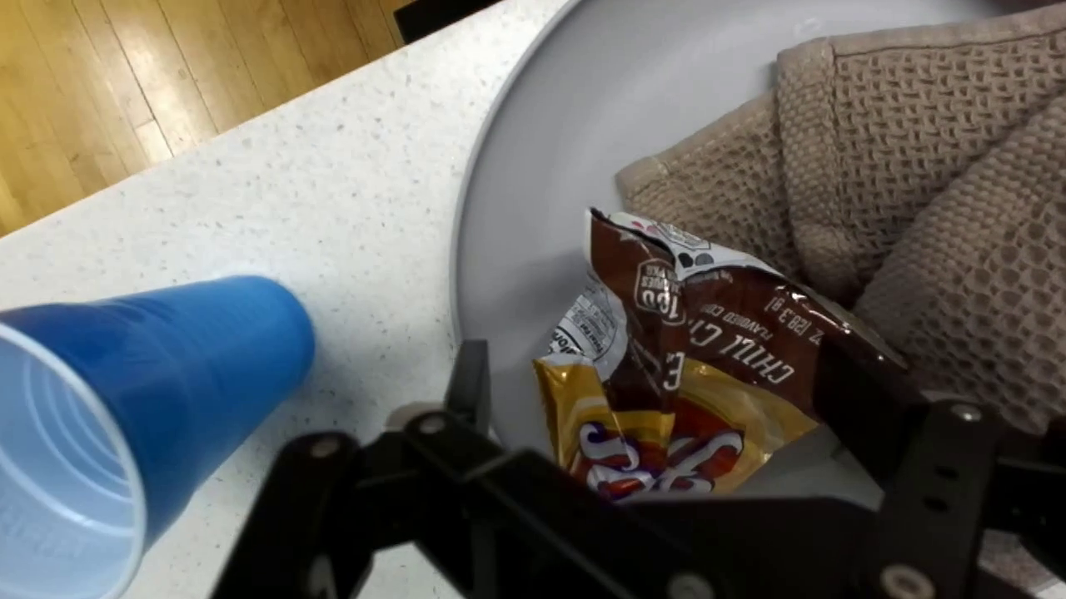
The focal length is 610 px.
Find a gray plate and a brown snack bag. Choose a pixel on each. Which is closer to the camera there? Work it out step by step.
Gray plate: pixel (638, 67), depth ~ 21.3 cm
Brown snack bag: pixel (675, 368), depth ~ 17.8 cm
Depths: 17.8 < 21.3
Closer to the camera: brown snack bag
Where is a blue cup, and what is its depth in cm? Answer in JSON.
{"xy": [146, 375], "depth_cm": 16.8}
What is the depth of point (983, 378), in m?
0.16
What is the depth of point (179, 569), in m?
0.32
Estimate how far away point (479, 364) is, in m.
0.14
